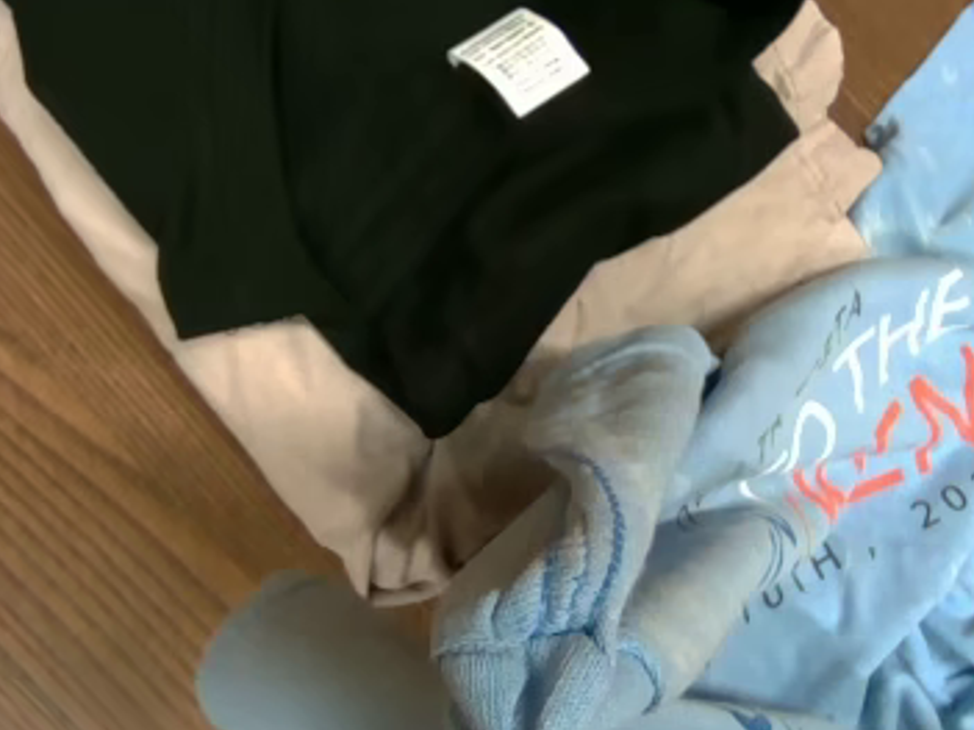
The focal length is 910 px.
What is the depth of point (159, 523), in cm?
34.8
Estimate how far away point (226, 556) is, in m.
0.35
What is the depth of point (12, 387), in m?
0.34
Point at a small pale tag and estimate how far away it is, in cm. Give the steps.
Location: (523, 56)
Opposite edges: (493, 25), (543, 101)
Apparent size = √((543 - 493)² + (101 - 25)²) = 91 px
Physical size ≈ 3.7 cm
Distance = focal length · physical size / apparent size = 910 · 3.7 / 91 = 37.0 cm
